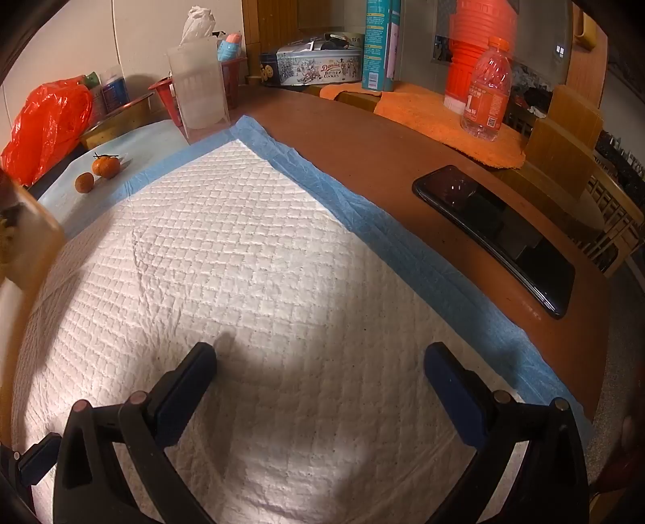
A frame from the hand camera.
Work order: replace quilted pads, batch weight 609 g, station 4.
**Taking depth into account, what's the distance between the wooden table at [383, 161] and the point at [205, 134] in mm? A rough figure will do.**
244 mm.

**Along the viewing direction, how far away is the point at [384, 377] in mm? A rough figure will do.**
106 mm.

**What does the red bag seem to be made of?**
It seems to be made of thin plastic.

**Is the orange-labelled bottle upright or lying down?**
Upright.

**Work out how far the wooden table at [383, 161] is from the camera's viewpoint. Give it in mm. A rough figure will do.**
220 mm.

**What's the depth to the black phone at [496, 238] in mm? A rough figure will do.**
150 mm.

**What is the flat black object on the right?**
It is a smartphone lying on the table.

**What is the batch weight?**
609 g

